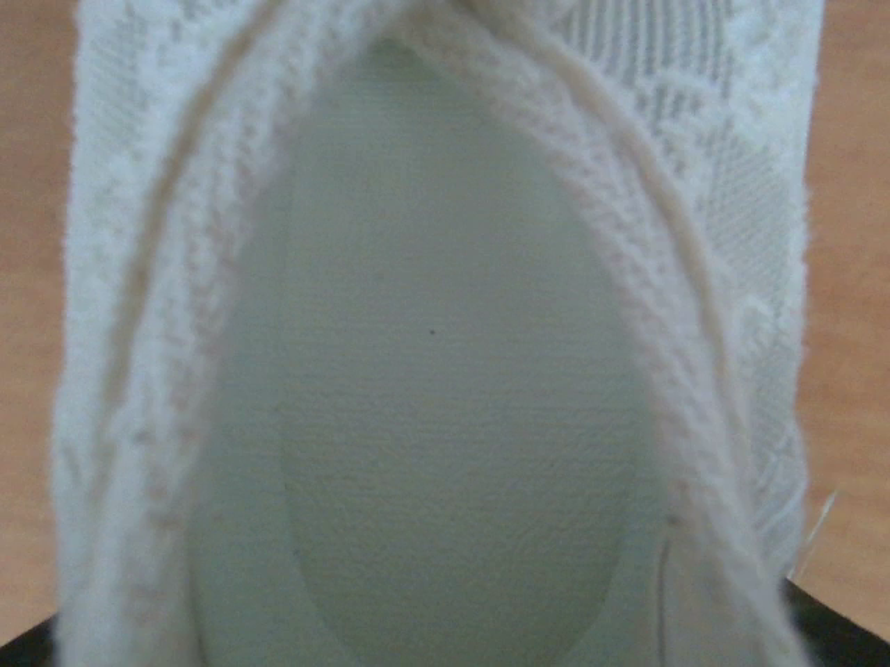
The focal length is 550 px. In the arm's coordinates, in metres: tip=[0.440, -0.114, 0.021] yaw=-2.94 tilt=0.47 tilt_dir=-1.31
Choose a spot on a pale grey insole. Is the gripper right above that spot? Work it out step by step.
Pale grey insole: at (431, 417)
Where the gripper would land: (444, 532)
Gap right in the picture ≈ -0.002 m
Gap up in the picture ≈ 0.020 m
Picture right, in the arm's axes = (cos(yaw), sin(yaw)) = (cos(-2.94), sin(-2.94)) = (-0.980, -0.200)
Picture up, in the arm's axes = (-sin(yaw), cos(yaw)) = (0.200, -0.980)
Move = gap right * picture right + gap up * picture up = -0.002 * (-0.980, -0.200) + 0.020 * (0.200, -0.980) = (0.006, -0.019) m
Goal = tip + move = (0.440, -0.114) + (0.006, -0.019) = (0.446, -0.133) m
Length of the move = sqrt(0.006^2 + (-0.019)^2) = 0.01992 m
Lined up (within 0.02 m)? 0.01992 < 0.02, so yes
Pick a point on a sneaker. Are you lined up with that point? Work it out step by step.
Sneaker: at (445, 346)
Where the gripper would land: (444, 532)
Gap right in the picture ≈ 0.000 m
Gap up in the picture ≈ 0.032 m
Picture right, in the arm's axes = (cos(yaw), sin(yaw)) = (cos(-2.94), sin(-2.94)) = (-0.980, -0.200)
Picture up, in the arm's axes = (-sin(yaw), cos(yaw)) = (0.200, -0.980)
Move = gap right * picture right + gap up * picture up = 0.000 * (-0.980, -0.200) + 0.032 * (0.200, -0.980) = (0.006, -0.031) m
Goal = tip + move = (0.440, -0.114) + (0.006, -0.031) = (0.446, -0.145) m
Length of the move = sqrt(0.006^2 + (-0.031)^2) = 0.032 m
Lined up (within 0.02 m)? 0.032 >= 0.02, so no
